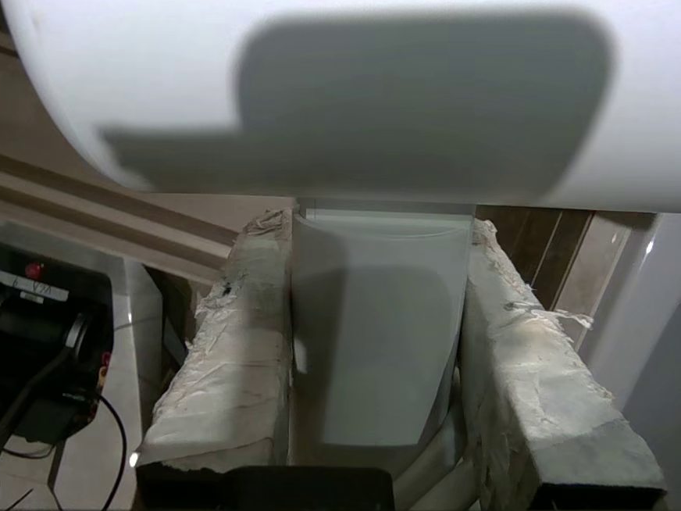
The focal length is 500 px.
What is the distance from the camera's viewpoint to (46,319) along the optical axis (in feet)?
2.84

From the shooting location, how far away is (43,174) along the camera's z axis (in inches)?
29.65

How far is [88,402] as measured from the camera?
89.6cm

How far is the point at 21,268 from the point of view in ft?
2.73

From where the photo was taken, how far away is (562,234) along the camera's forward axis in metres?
0.57

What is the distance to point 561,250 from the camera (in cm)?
56.2

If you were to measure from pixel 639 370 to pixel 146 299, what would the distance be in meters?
0.74

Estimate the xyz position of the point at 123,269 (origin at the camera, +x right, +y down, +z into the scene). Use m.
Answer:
(-0.368, 0.024, 0.838)

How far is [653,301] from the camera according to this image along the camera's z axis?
21.32 inches

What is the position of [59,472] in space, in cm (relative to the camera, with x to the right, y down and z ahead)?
(-51.4, 39.7, 89.6)

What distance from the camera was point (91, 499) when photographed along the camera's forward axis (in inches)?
35.65

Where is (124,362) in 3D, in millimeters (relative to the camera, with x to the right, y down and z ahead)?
(-388, 190, 885)

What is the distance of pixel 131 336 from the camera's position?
87.7 cm
